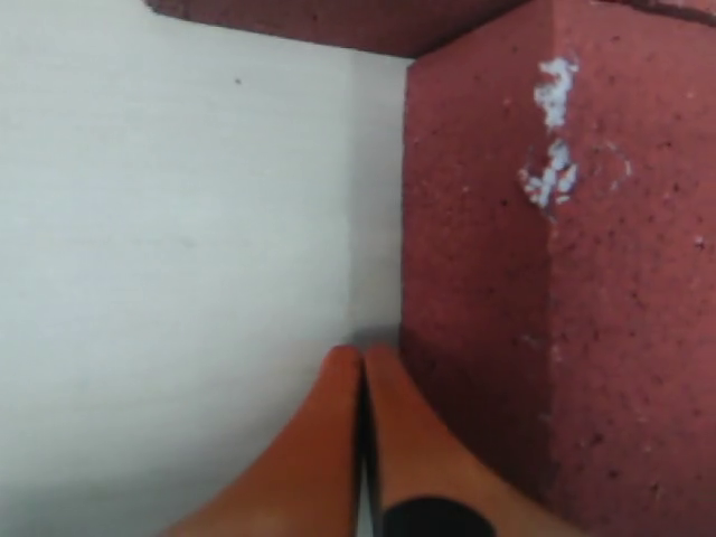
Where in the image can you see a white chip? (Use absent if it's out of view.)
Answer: [550, 139]
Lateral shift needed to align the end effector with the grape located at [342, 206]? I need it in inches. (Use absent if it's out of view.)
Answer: absent
